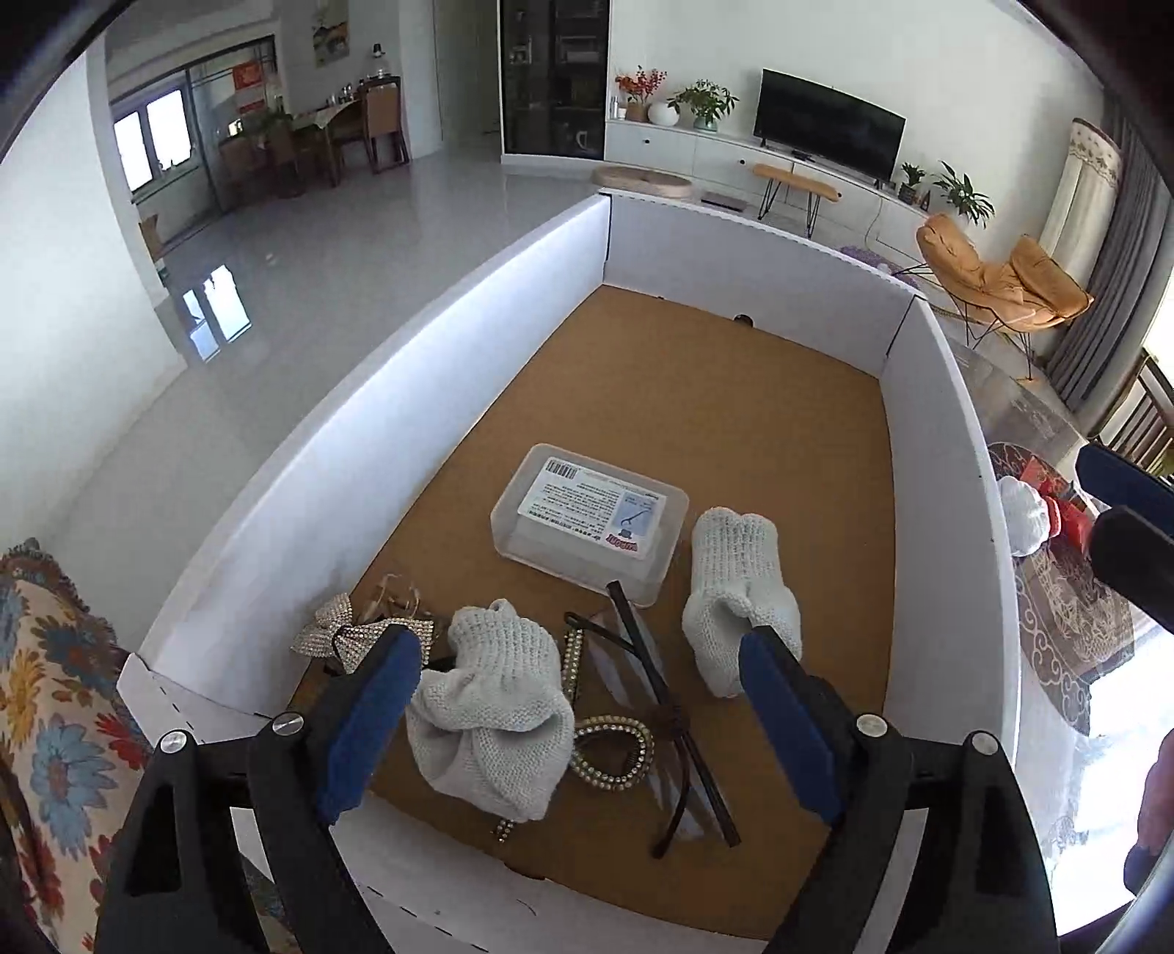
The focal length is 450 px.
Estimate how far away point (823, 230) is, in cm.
198.2
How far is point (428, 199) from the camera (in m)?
2.101
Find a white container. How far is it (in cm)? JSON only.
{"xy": [577, 518], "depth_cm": 22.4}
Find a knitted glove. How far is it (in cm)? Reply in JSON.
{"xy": [491, 726], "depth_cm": 13.8}
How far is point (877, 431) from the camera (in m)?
0.308
